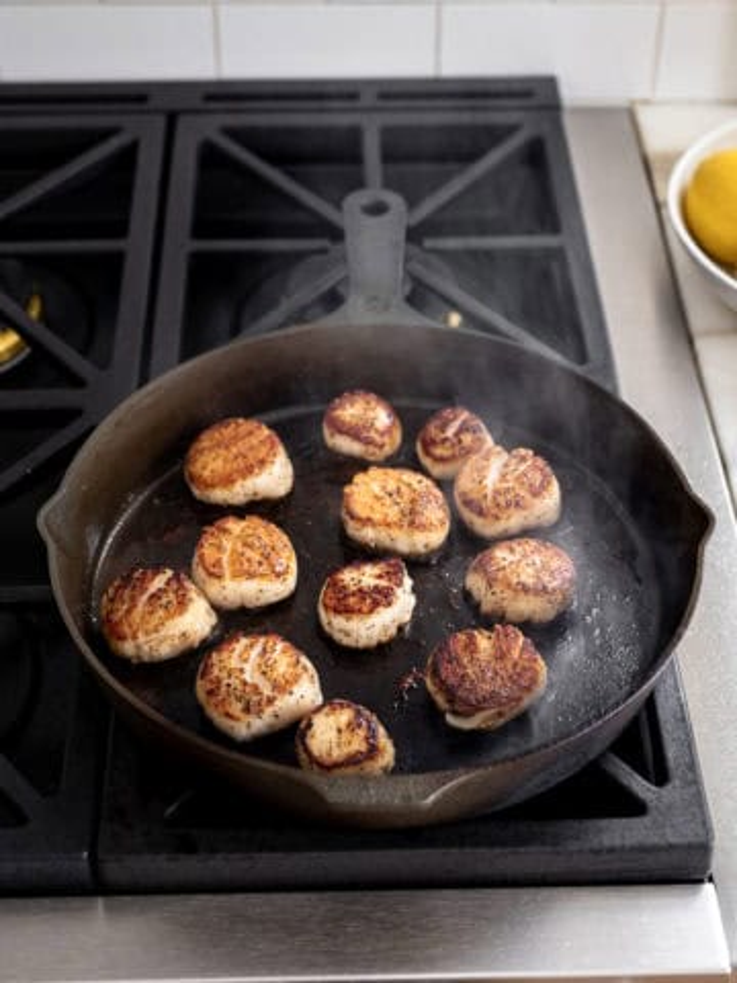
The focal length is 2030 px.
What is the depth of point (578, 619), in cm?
97.9
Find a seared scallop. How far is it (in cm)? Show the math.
Position in the image: (256, 685)
Edges: (195, 689), (318, 682)
Size in pixels = √((318 − 195)² + (689 − 682)²) = 123 px
True size ≈ 5.6 cm
Distance = focal length × true size / size in pixels = 2030 × 5.6 / 123 = 92.4 cm
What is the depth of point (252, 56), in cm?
126.4
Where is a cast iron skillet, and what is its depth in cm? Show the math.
Position in the image: (420, 377)
Edges: (70, 476), (690, 611)
Size in pixels = √((690 − 70)² + (611 − 476)²) = 635 px
True size ≈ 31.8 cm
Distance = focal length × true size / size in pixels = 2030 × 31.8 / 635 = 101.7 cm
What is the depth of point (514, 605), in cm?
96.5
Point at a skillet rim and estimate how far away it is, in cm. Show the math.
Position in the image: (406, 777)
Edges: (50, 562), (695, 586)
Size in pixels = √((695 − 50)² + (586 − 562)²) = 645 px
True size ≈ 26.3 cm
Distance = focal length × true size / size in pixels = 2030 × 26.3 / 645 = 82.8 cm
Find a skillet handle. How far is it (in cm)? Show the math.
Position in the image: (375, 261)
Edges: (371, 189), (375, 322)
Size in pixels = √((375 − 371)² + (322 − 189)²) = 133 px
True size ≈ 7.1 cm
Distance = focal length × true size / size in pixels = 2030 × 7.1 / 133 = 108.4 cm
